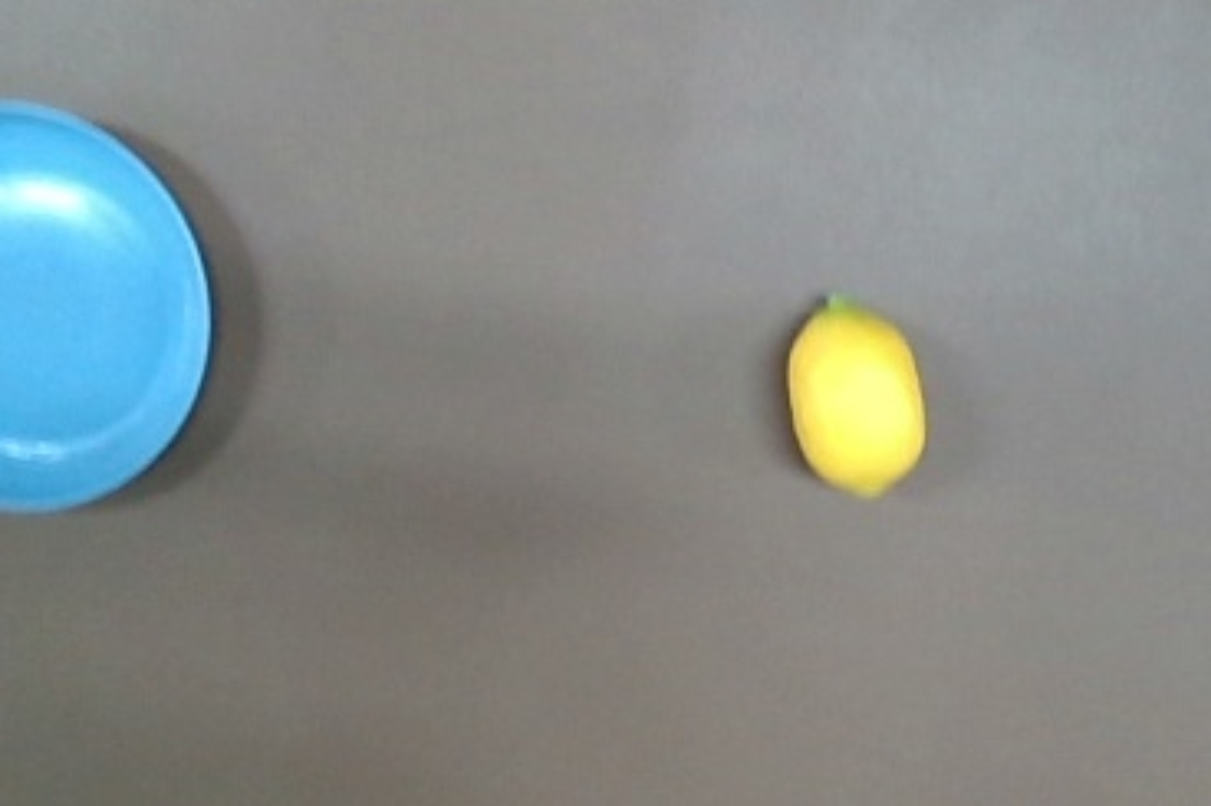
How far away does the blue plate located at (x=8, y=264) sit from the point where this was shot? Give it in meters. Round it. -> 0.63 m
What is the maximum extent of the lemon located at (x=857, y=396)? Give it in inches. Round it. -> 3 in
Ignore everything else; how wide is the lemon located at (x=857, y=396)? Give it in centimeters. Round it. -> 6 cm
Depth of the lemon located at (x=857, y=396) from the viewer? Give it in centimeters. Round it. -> 55 cm
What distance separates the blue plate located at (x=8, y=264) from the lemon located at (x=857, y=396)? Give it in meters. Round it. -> 0.42 m
